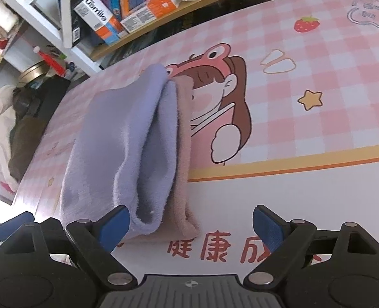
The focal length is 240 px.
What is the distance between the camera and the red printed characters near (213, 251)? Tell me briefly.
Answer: In camera coordinates, the red printed characters near (213, 251) has a depth of 19.0 cm.
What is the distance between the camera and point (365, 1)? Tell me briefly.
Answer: In camera coordinates, point (365, 1) has a depth of 22.2 cm.
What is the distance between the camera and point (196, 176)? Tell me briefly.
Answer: In camera coordinates, point (196, 176) has a depth of 24.2 cm.
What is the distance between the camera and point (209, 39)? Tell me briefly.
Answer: In camera coordinates, point (209, 39) has a depth of 37.5 cm.
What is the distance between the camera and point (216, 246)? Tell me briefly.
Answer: In camera coordinates, point (216, 246) has a depth of 19.1 cm.
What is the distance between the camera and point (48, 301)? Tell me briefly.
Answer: In camera coordinates, point (48, 301) has a depth of 4.2 cm.
